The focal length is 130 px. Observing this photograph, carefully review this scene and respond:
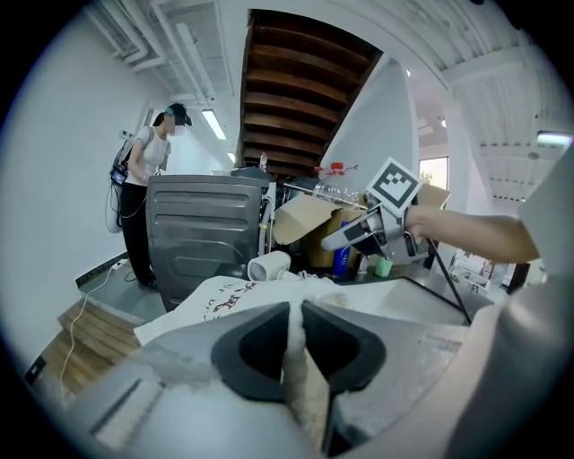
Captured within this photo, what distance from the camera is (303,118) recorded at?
55.39 inches

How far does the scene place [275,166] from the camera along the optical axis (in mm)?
2111

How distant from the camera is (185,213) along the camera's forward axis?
0.452m

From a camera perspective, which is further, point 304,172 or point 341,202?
point 304,172

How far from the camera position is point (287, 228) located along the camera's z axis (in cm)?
52.1

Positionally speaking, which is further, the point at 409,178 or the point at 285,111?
the point at 285,111

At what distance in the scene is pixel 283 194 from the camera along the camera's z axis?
1.715 m

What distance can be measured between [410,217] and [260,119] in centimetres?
192.9

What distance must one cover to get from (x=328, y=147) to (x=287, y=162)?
26.47 inches

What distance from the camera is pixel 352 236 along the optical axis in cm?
20.9

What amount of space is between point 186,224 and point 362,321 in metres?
0.607

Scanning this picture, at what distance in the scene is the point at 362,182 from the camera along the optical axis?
1218mm

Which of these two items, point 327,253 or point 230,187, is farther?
point 327,253

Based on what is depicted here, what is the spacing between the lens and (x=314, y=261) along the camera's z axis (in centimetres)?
73.8

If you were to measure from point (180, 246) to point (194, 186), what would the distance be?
253 mm

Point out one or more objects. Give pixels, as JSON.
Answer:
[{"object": "cloth bag", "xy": [221, 301]}]

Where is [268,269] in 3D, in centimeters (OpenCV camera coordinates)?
(-5.0, 8.6, 30.3)

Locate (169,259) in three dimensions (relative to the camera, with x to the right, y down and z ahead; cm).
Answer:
(-52.8, 11.9, 46.7)
